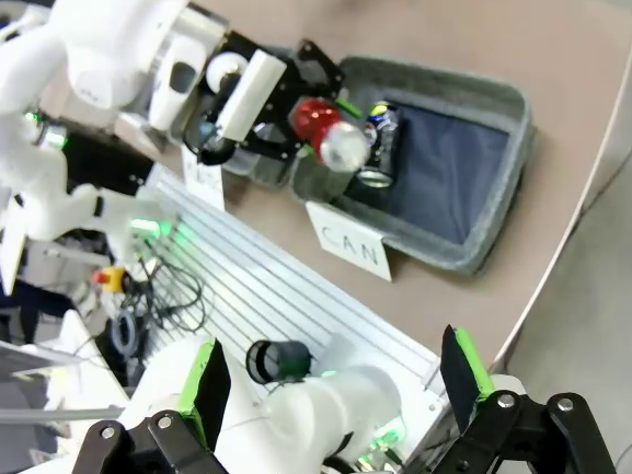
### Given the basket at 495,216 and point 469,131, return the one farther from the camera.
Point 469,131.

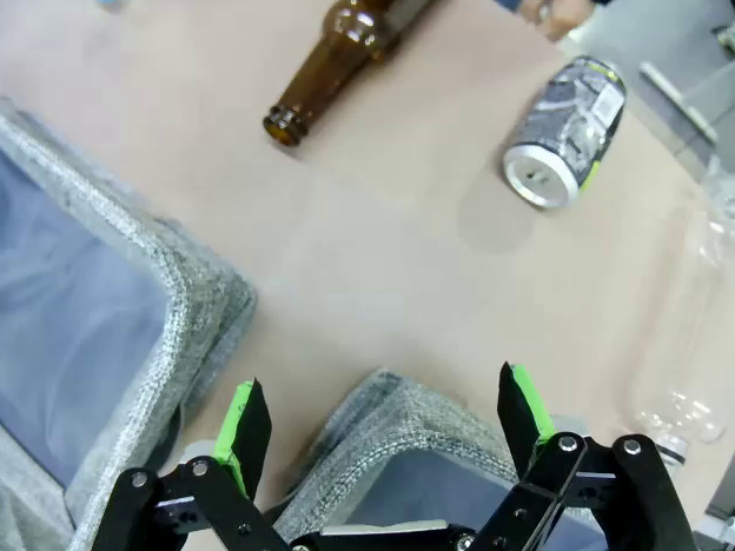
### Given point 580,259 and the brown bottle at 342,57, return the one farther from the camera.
Point 580,259.

